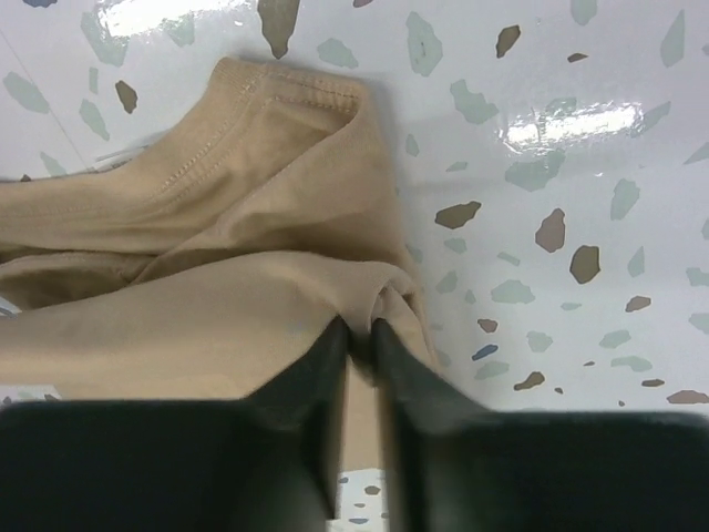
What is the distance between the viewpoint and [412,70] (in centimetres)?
15.2

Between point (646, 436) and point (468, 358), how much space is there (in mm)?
209

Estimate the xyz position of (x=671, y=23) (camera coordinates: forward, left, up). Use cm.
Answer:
(13.2, -9.5, 7.6)

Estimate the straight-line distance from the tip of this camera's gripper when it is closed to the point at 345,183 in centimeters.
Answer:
5.4

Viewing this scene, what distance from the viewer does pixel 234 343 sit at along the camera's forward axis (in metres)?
0.164

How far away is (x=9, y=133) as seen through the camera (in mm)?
193

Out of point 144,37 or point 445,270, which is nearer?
point 144,37

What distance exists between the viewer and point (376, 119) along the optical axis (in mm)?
158

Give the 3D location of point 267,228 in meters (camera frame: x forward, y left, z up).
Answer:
(0.180, 0.039, 0.018)

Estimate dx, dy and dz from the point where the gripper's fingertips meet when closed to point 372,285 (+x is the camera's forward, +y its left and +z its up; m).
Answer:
(-0.008, -0.004, 0.014)

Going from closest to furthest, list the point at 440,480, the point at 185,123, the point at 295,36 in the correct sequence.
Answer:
the point at 440,480 → the point at 295,36 → the point at 185,123

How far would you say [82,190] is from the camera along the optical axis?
0.199m

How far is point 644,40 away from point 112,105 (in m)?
0.196

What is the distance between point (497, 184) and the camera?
0.173 meters

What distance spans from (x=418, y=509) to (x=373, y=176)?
0.412 feet

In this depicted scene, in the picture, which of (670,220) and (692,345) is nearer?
(670,220)

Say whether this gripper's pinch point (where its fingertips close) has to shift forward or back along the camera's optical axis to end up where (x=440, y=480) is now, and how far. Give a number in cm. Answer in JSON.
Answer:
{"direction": "back", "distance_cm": 10.2}

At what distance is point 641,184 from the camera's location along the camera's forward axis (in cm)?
16.3

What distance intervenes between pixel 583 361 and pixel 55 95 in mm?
273

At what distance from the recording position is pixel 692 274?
0.183 meters

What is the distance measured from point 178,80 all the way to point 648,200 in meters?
0.187

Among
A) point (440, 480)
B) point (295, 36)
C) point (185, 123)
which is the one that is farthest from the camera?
point (185, 123)

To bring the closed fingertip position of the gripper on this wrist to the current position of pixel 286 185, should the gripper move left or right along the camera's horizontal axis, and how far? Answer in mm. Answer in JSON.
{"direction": "left", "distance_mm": 28}

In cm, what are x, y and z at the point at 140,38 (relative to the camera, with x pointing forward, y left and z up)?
(15.9, 8.3, 8.7)

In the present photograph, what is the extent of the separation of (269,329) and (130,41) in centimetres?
11.9

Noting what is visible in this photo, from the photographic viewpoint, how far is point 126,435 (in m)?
0.032

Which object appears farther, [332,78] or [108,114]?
[108,114]
